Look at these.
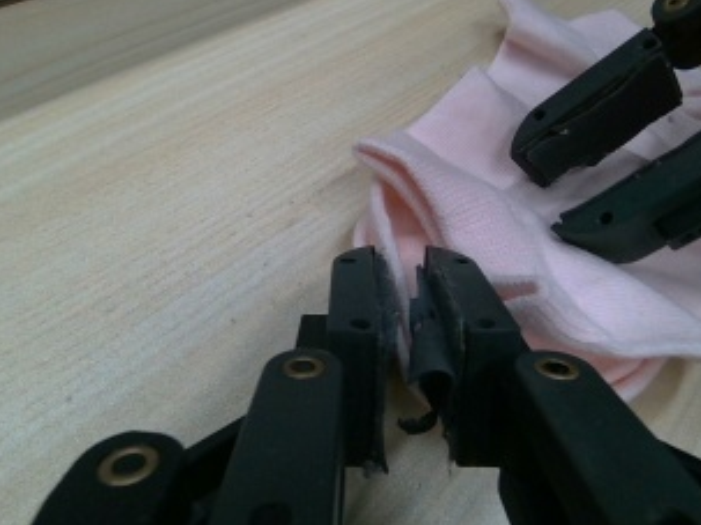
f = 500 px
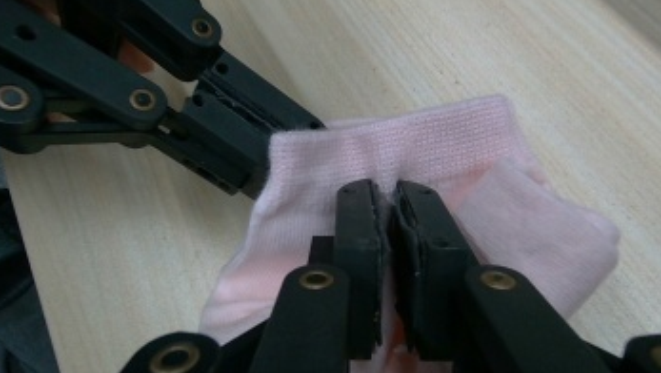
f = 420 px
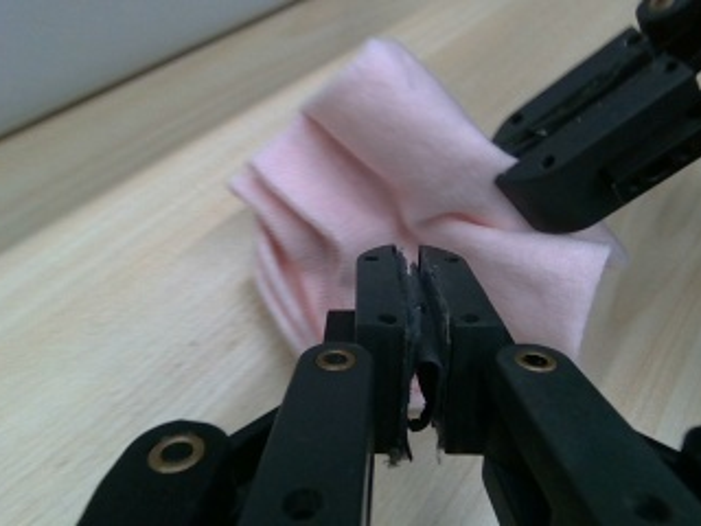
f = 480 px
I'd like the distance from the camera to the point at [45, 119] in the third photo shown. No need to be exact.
about 0.17m
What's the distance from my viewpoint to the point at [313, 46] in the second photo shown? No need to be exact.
about 0.15m
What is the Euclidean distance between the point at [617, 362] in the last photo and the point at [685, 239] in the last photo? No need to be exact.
about 0.07m
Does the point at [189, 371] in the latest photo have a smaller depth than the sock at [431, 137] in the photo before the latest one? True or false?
false
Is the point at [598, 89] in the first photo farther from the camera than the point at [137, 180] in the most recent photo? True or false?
false
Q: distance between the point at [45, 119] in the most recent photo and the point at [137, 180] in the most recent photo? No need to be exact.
about 0.05m
